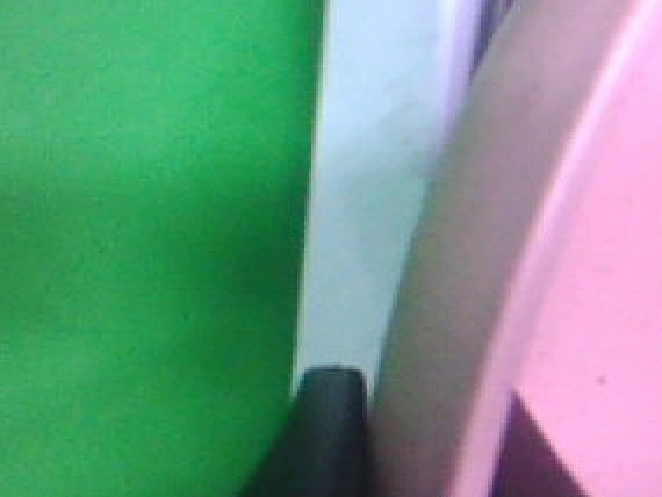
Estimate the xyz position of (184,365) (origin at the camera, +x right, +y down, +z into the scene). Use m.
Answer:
(-0.021, 0.017, 0.174)

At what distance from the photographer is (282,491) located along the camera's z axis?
9.5cm

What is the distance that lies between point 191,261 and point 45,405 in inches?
1.09

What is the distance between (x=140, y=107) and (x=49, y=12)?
1.7cm

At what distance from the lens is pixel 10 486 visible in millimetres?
163

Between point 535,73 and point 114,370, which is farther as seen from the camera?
point 114,370

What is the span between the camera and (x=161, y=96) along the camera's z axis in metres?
0.160

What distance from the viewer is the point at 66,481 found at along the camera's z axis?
167 millimetres

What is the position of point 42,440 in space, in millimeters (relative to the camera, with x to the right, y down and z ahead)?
(-39, 26, 164)

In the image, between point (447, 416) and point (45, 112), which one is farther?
point (45, 112)

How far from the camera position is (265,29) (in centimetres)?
16.6

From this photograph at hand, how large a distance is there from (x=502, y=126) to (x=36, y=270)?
0.281ft

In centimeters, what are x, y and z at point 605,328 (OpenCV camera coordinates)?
(3.2, 0.9, 13.4)

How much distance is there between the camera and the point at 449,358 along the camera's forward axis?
0.092 m

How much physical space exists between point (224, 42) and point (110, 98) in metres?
0.018

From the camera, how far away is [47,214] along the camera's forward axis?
6.20 inches

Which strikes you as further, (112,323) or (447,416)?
(112,323)

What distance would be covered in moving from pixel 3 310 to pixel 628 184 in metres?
0.083

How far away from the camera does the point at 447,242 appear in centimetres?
9.6

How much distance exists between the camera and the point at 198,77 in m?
0.163
